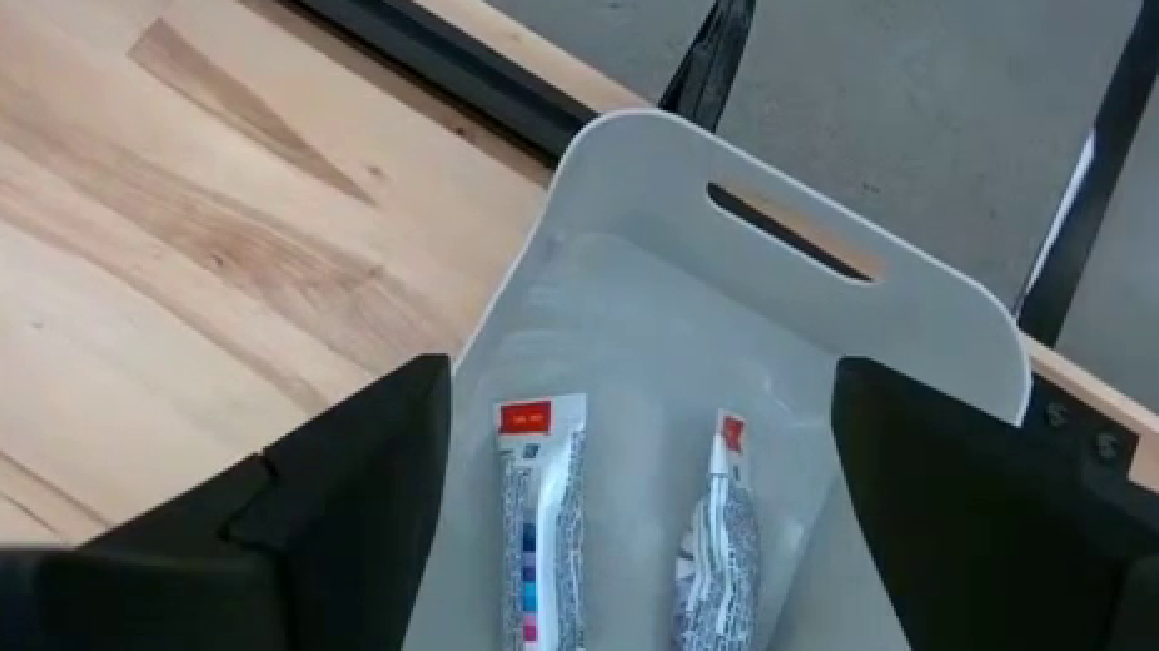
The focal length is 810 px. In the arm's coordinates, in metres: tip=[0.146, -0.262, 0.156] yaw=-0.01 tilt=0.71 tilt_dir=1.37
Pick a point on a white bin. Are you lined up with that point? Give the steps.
White bin: at (769, 206)
Where the gripper would land if it went straight down: (524, 465)
Offset right in the picture ≈ 0.064 m
Offset up in the picture ≈ 0.070 m
Picture right, in the arm's axes = (cos(yaw), sin(yaw)) = (cos(-0.01), sin(-0.01)) = (1.000, -0.010)
Picture up, in the arm's axes = (-sin(yaw), cos(yaw)) = (0.010, 1.000)
Move = offset right × picture right + offset up × picture up = 0.064 × (1.000, -0.010) + 0.070 × (0.010, 1.000) = (0.065, 0.069) m
Goal = tip + move = (0.146, -0.262) + (0.065, 0.069) = (0.211, -0.193) m
Distance to move = √(0.065² + 0.069²) = 0.095 m
Lined up (within 0.02 m)? 0.095 ≥ 0.02, so no
